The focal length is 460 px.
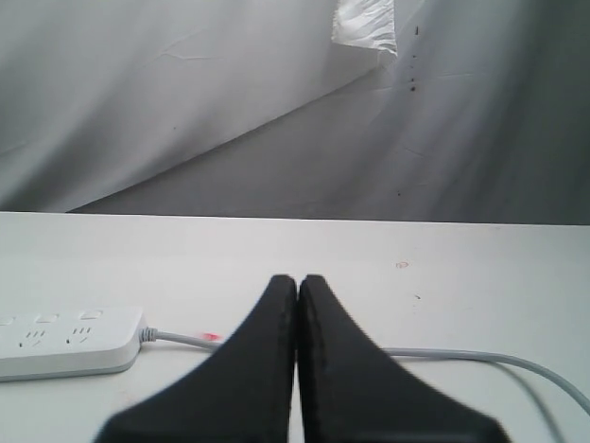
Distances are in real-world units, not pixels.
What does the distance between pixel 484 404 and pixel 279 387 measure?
1.234 feet

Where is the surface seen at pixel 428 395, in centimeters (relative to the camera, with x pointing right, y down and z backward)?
(1.9, 2.4, -6.6)

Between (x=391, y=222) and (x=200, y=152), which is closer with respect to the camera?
(x=391, y=222)

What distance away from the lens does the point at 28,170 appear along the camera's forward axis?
1.05 metres

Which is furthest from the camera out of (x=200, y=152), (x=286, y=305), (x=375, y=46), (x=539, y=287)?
(x=200, y=152)

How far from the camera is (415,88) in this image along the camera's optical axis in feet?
3.17

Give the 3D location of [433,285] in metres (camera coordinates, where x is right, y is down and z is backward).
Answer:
(0.161, 0.074, -0.548)

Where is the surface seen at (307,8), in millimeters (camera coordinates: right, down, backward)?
(25, -419, -909)

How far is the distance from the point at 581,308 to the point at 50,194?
105.0cm

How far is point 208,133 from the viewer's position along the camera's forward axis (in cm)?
101.7

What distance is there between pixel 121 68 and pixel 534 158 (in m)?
0.90

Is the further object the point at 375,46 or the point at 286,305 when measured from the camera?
the point at 375,46

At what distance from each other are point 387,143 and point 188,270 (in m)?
0.58

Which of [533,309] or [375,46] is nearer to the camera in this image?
[533,309]

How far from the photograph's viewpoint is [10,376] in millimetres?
425

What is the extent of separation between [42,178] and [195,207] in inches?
13.69

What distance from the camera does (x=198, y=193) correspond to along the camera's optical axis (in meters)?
1.08

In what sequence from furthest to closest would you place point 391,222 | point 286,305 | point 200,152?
point 200,152, point 391,222, point 286,305

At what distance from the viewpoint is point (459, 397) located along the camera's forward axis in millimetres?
394

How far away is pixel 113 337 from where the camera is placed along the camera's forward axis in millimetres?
438

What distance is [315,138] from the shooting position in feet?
3.33

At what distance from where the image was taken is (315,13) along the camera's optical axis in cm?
91.2

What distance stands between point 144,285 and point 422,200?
2.287ft
